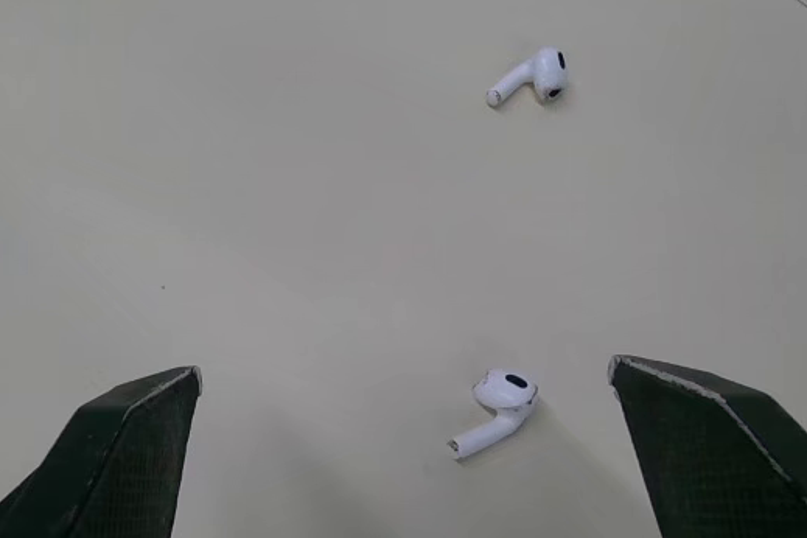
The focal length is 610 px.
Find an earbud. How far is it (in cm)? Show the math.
Location: (504, 392)
Edges: (457, 458), (521, 375)
Size in pixels = √((521 − 457)² + (458 − 375)²) = 105 px
Real size ≈ 2.9 cm
Distance from the camera = focal length × real size / size in pixels = 610 × 2.9 / 105 = 16.8 cm
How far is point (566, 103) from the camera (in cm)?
21.0
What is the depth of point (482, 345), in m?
0.176
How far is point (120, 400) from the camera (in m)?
0.078
